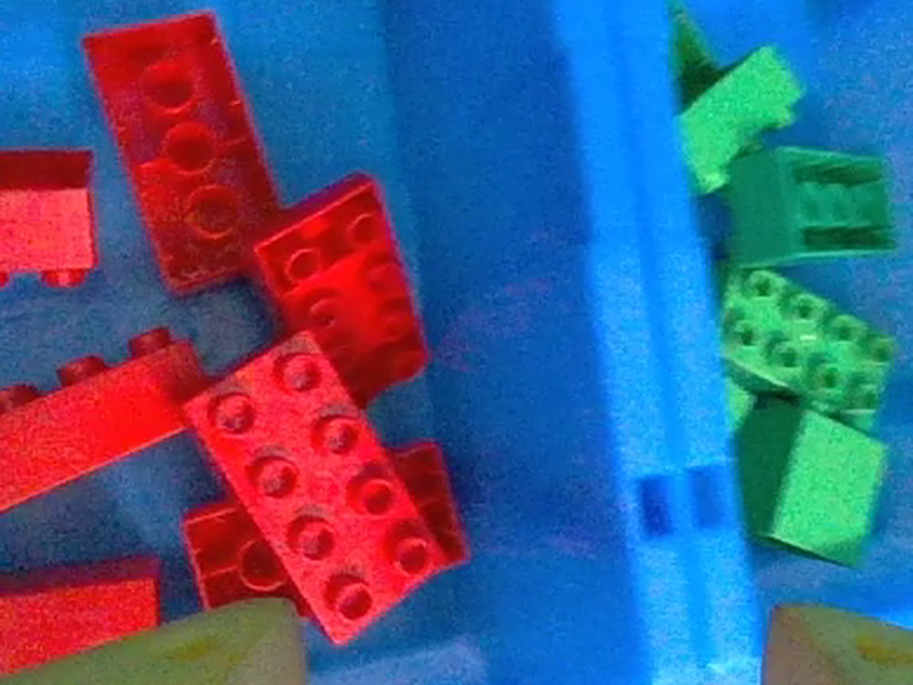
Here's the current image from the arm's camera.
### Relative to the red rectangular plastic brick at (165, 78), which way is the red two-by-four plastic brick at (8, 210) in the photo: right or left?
Left.

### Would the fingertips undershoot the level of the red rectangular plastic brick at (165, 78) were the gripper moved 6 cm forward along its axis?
Yep.

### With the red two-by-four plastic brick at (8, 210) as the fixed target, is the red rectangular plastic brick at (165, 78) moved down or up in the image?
Down.

